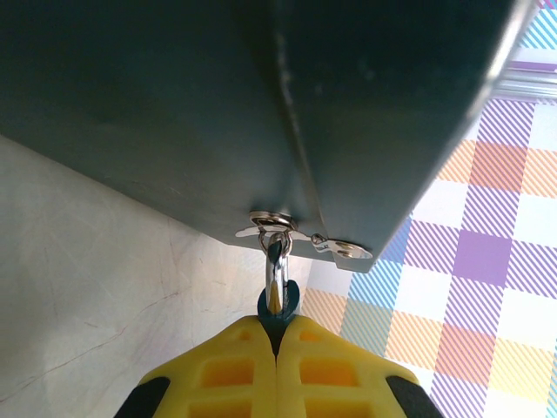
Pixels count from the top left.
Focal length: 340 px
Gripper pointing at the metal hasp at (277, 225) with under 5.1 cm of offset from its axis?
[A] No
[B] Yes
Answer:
B
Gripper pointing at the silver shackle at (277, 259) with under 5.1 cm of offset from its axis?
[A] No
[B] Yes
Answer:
B
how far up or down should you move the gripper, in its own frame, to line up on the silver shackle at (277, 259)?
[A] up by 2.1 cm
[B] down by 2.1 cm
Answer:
A
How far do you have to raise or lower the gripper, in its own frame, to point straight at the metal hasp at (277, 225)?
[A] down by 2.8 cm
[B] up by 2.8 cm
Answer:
B
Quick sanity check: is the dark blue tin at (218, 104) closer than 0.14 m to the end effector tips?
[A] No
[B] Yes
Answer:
B
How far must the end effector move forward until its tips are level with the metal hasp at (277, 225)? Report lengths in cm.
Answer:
1.3 cm.
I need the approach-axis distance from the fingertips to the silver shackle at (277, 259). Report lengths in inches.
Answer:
0.3 in.
